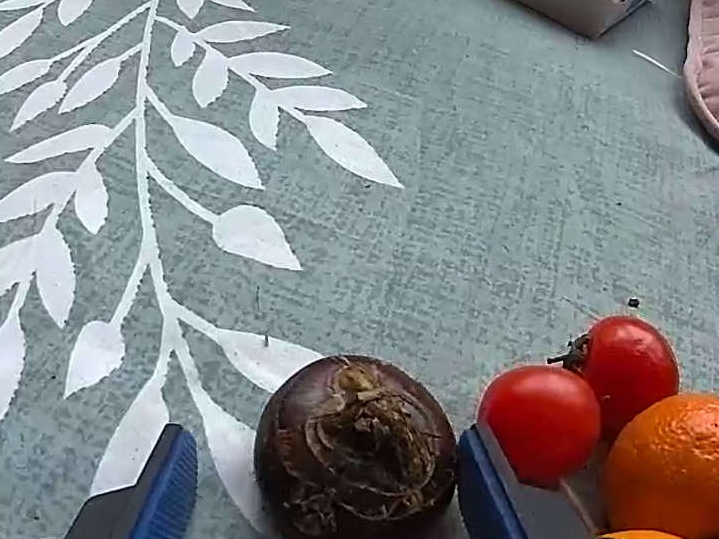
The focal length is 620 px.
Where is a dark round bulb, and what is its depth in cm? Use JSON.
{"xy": [354, 463], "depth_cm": 10.5}
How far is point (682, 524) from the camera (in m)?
0.103
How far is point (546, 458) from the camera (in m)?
0.119
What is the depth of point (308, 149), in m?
0.198
